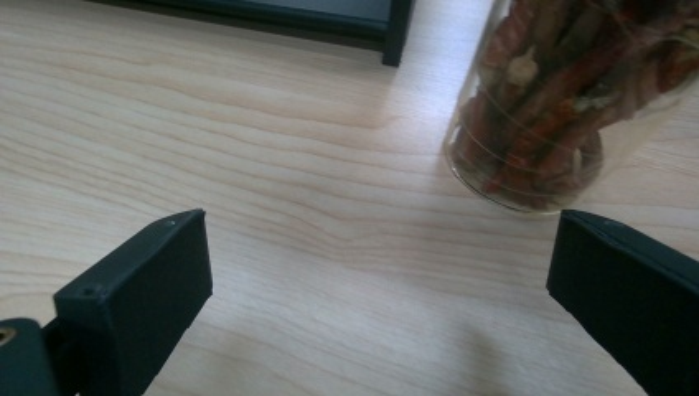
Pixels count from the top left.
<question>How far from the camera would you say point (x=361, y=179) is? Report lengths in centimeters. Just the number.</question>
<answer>14.8</answer>
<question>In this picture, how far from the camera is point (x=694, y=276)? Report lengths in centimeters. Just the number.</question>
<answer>6.1</answer>
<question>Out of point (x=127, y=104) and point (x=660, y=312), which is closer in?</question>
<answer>point (x=660, y=312)</answer>
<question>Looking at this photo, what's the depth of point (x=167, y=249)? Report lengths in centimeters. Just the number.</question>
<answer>6.9</answer>
